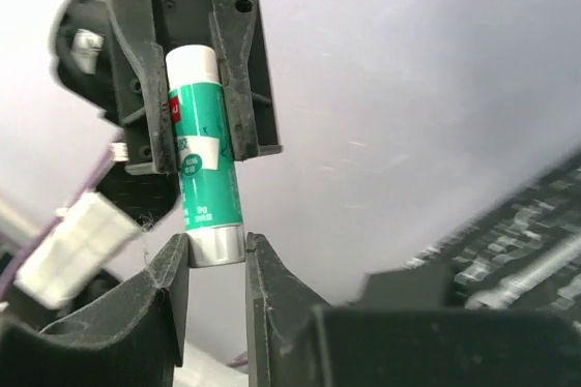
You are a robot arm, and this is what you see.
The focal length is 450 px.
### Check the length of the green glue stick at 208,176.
Approx. 7.5cm

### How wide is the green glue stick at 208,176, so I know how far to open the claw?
Approx. 1.8cm

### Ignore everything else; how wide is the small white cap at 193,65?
Approx. 1.7cm

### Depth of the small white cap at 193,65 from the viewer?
Approx. 15.1cm

